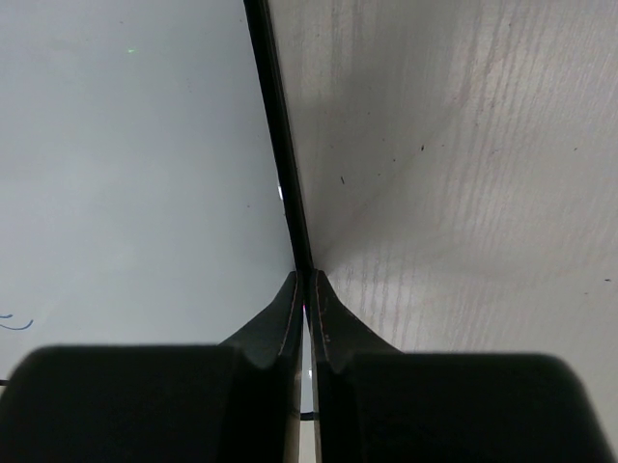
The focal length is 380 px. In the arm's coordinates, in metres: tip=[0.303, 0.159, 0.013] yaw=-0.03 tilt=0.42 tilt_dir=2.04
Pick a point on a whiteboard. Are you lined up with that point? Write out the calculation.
Whiteboard: at (145, 231)
Where the gripper would land: (309, 272)
Gap right in the picture ≈ -0.073 m
Gap up in the picture ≈ 0.011 m
Picture right, in the arm's axes = (cos(yaw), sin(yaw)) = (cos(-0.03), sin(-0.03)) = (1.000, -0.030)
Picture up, in the arm's axes = (-sin(yaw), cos(yaw)) = (0.030, 1.000)
Move = gap right × picture right + gap up × picture up = -0.073 × (1.000, -0.030) + 0.011 × (0.030, 1.000) = (-0.073, 0.013) m
New position = tip + move = (0.303, 0.159) + (-0.073, 0.013) = (0.230, 0.172) m
Distance to move = √((-0.073)² + 0.013²) = 0.074 m
Lined up (within 0.02 m)? 0.074 ≥ 0.02, so no
